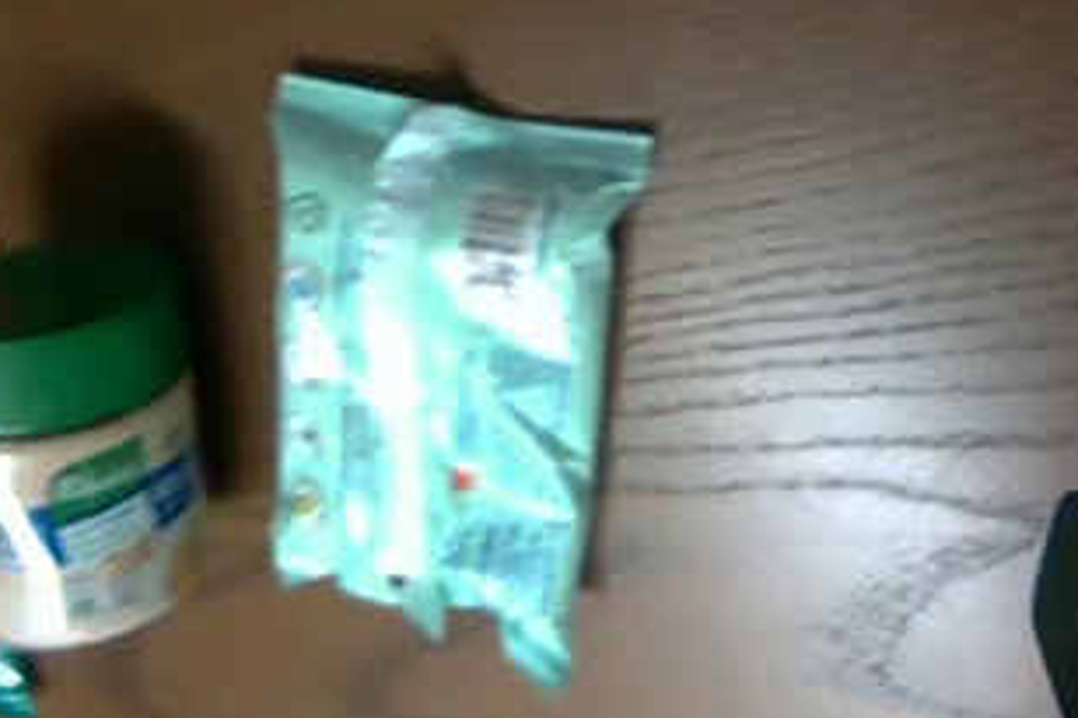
If the image were flipped so that left becomes right, which side of the green-lidded Knorr jar would the mint-green packet at (453, 208) be on, left or right?

left

In the camera image, which one lacks the other on its right side: the green-lidded Knorr jar or the mint-green packet at (453, 208)?

the mint-green packet

